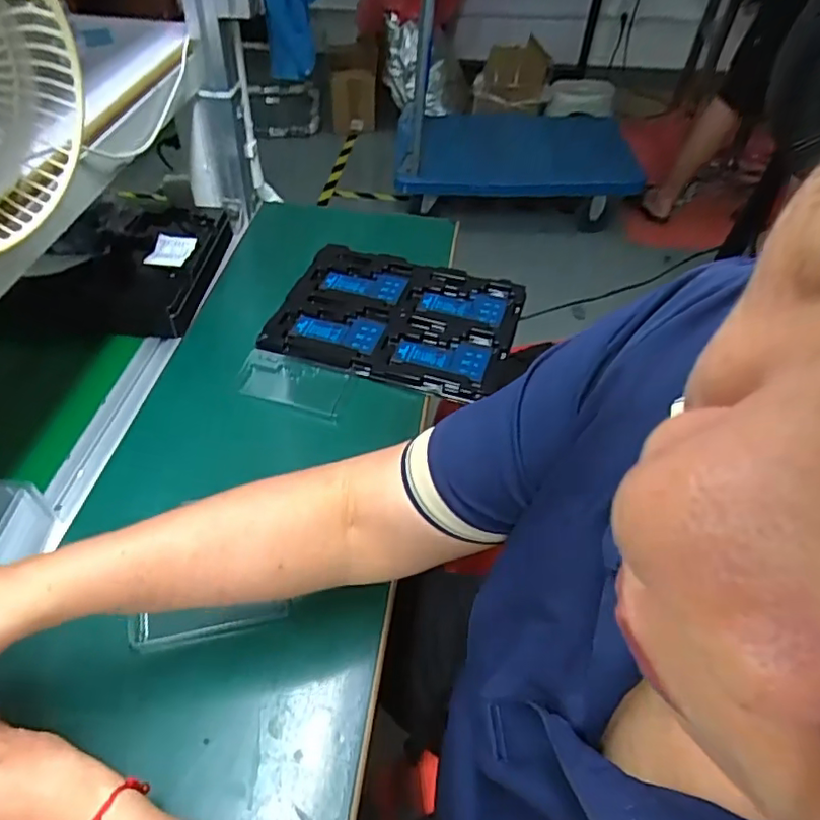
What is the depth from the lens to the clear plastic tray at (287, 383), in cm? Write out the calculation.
Edge pixels: (242, 369), (342, 396)
True span across the view ≈ 11.6 cm
Apparent span = √((342 − 242)² + (396 − 369)²) = 104 px
Focal length ≈ 590 px
Distance from the camera = focal length × true span / apparent span = 590 × 11.6 / 104 = 65.8 cm
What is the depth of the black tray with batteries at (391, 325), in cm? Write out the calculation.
Edge pixels: (287, 294), (510, 352)
True span across the view ≈ 27.6 cm
Apparent span = √((510 − 287)² + (352 − 294)²) = 230 px
Distance from the camera = focal length × true span / apparent span = 590 × 27.6 / 230 = 70.8 cm
